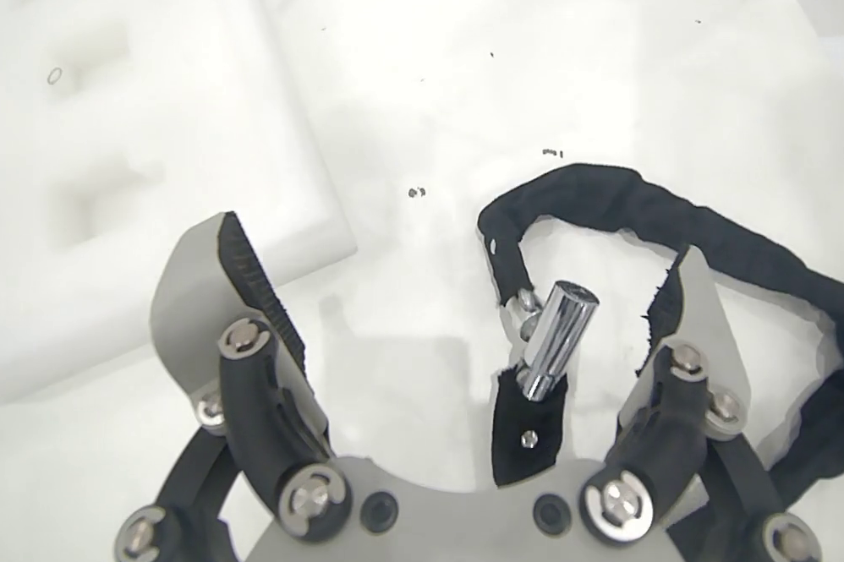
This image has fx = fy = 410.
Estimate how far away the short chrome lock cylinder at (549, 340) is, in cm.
15.2
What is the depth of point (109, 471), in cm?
17.0
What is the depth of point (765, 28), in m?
0.269
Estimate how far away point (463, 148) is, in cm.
23.4
